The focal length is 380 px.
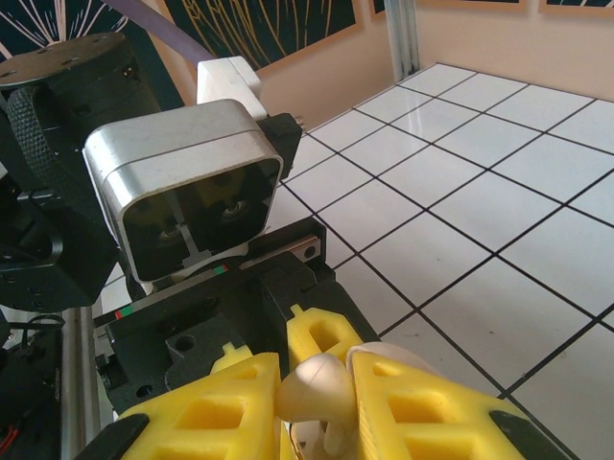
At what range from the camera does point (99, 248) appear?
201 mm

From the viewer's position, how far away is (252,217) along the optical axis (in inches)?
4.40

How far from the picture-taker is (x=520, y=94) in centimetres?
56.8

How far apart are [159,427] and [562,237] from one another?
1.355 ft

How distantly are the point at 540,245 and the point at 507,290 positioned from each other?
65 mm

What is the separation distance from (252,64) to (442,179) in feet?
1.264

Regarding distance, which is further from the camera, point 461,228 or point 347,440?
point 461,228

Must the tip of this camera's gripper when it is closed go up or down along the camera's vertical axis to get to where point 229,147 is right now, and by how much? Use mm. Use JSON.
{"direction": "up", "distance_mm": 55}

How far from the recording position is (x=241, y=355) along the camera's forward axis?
0.114 meters

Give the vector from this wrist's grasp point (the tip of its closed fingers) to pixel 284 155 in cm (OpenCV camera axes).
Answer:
(-0.9, -5.9, 2.4)

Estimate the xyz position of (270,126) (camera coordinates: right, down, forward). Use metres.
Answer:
(-0.011, -0.031, 0.109)

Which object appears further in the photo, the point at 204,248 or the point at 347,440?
the point at 204,248

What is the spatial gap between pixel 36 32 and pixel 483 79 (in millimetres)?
669

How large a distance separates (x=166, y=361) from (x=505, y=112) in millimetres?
577

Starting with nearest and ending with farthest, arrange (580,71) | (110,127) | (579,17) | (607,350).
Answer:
(110,127)
(607,350)
(579,17)
(580,71)

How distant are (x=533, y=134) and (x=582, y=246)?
0.660ft

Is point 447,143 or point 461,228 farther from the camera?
point 447,143

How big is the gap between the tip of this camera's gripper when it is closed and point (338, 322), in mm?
36

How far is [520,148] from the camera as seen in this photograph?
48.2cm

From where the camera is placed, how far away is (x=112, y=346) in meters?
0.117

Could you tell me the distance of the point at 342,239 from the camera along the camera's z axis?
45.4cm

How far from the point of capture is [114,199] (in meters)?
0.078

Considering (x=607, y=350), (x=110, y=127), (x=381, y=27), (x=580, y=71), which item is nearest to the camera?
(x=110, y=127)

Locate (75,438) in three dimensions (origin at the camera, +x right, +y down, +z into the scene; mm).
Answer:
(-223, 197, 361)

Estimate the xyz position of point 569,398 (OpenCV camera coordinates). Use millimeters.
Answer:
(189, 118, 270)

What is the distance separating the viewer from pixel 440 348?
324 millimetres

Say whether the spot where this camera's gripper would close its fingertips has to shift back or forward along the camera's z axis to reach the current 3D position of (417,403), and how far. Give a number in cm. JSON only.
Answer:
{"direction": "back", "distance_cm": 2.3}
